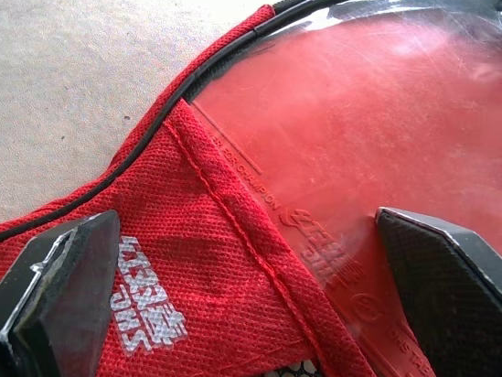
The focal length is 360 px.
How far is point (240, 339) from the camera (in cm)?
8.5
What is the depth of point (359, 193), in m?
0.104
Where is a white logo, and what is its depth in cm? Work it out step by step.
Location: (141, 303)
Edge pixels: (125, 237), (157, 346)
Size in the image = sqrt((157 - 125)^2 + (346 - 237)^2) = 114 px
Physical size: about 2.9 cm
Distance from the camera = focal length * physical size / size in the image = 360 * 2.9 / 114 = 9.2 cm
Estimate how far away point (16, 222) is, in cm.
10.7
